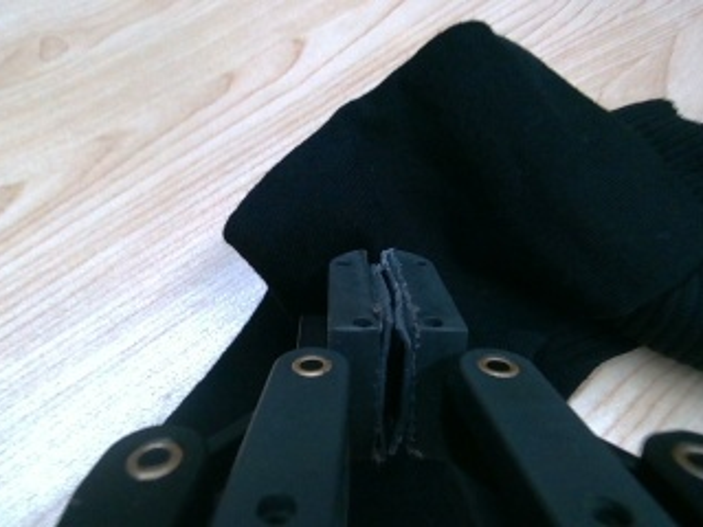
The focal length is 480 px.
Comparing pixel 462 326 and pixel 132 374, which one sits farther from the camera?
pixel 132 374

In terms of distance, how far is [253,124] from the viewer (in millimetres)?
169

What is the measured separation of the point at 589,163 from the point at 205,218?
110 millimetres

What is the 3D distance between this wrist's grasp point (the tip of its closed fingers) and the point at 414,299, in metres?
0.027

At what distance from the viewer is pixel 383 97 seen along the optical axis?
13.2 centimetres

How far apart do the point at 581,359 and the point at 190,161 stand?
13.1 cm

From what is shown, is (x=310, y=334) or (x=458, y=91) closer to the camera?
(x=310, y=334)

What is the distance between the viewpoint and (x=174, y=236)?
14.4 centimetres

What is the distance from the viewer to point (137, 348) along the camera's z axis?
0.127 meters

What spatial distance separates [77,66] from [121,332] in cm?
11.5

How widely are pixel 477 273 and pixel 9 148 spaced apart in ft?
0.524

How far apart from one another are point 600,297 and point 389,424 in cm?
6.9

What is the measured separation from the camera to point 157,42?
7.37 inches

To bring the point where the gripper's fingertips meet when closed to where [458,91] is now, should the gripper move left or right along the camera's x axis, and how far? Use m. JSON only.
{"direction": "right", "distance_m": 0.022}

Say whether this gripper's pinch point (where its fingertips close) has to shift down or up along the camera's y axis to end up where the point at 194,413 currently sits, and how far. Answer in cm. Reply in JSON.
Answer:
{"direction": "down", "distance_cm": 2.4}

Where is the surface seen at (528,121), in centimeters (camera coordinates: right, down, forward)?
(4.7, -3.8, 13.0)

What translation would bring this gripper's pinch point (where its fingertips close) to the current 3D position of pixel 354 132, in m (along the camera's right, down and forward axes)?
(-0.004, -0.045, 0.022)

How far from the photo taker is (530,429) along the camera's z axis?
0.060 meters

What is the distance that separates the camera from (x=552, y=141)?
5.38 inches

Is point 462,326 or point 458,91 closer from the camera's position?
point 462,326

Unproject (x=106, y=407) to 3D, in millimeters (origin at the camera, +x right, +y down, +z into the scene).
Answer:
(-63, 37, 119)

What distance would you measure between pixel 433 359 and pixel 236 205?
0.094 m

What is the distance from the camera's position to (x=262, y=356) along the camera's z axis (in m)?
0.109

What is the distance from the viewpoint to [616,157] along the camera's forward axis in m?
0.129

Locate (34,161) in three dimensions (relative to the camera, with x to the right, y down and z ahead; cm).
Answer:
(-10.7, -3.4, 15.5)
